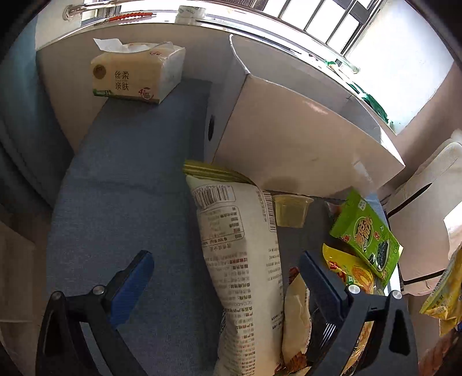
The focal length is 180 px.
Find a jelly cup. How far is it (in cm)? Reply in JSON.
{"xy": [292, 210], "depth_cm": 17.6}
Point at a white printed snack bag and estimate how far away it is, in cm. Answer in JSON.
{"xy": [239, 260], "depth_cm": 9.6}
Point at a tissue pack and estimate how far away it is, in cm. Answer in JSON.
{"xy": [135, 73], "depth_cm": 17.2}
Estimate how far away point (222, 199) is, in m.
0.113
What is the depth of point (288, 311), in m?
0.100
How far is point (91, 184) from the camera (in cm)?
14.1
